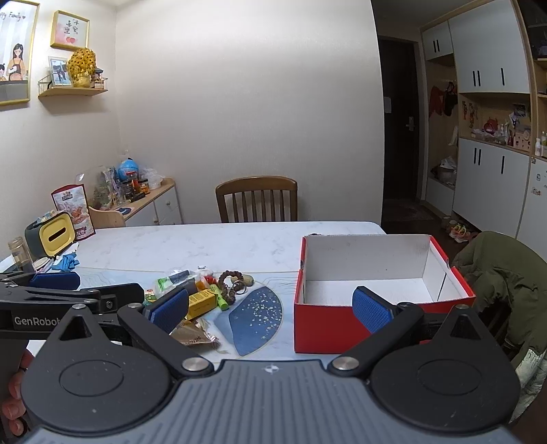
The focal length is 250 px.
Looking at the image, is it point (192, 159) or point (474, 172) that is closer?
point (192, 159)

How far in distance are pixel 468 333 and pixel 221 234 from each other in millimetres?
791

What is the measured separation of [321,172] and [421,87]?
228.5 cm

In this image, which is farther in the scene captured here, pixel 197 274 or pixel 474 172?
pixel 474 172

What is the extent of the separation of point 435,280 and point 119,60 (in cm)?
197.2

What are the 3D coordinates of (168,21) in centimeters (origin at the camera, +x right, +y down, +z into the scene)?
(-64.5, -130.2, 111.0)

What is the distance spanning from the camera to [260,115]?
1.358 m

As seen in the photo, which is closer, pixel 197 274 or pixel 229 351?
pixel 229 351

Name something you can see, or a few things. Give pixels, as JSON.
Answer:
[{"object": "bare red box", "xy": [376, 290]}]

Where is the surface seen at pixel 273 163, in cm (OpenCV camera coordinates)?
(1.2, -37.9, 146.3)

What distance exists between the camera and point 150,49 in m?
1.187

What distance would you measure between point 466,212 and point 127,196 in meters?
2.846

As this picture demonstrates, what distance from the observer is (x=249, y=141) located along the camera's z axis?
55.78 inches

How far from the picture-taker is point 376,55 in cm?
115.5

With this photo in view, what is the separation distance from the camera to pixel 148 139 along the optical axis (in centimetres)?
142.1

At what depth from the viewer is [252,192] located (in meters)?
1.447

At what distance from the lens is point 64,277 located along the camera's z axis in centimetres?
18.5

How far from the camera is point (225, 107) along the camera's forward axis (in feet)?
4.412
